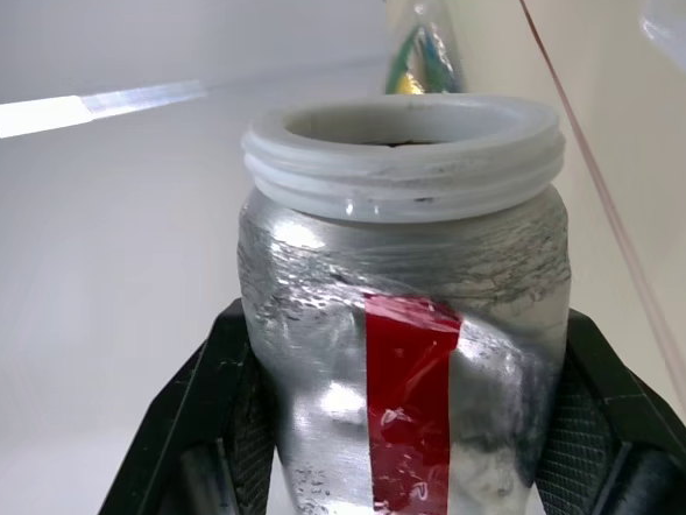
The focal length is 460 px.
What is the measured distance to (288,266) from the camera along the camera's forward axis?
0.194 ft

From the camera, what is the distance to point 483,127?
2.74 inches

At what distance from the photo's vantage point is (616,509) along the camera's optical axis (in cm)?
5.9

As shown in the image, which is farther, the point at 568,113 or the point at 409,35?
the point at 409,35

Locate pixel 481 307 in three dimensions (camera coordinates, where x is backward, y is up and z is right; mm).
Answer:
(-56, -6, 17)

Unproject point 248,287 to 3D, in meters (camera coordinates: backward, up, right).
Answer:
(-0.064, -0.004, -0.013)

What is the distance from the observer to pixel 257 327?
0.214 feet

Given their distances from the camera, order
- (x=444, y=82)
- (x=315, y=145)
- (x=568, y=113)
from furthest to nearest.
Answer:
1. (x=444, y=82)
2. (x=568, y=113)
3. (x=315, y=145)

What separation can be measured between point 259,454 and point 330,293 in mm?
31

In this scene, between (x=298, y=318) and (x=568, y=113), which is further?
(x=568, y=113)

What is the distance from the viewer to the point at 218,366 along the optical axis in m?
0.066

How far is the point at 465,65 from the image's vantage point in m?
0.383

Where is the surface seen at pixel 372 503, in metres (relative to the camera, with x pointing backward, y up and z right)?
(-0.070, -0.038, 0.004)

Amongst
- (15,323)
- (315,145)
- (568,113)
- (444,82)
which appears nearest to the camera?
(315,145)

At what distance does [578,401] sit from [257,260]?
4.9 centimetres

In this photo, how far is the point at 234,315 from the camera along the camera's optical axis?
76 millimetres

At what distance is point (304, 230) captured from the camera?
0.057 m

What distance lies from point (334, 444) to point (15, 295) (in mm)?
911

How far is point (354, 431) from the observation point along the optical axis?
2.52 inches

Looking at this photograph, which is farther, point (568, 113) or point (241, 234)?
point (568, 113)

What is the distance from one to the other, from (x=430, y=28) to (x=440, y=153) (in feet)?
1.309

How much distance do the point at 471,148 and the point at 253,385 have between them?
45 millimetres
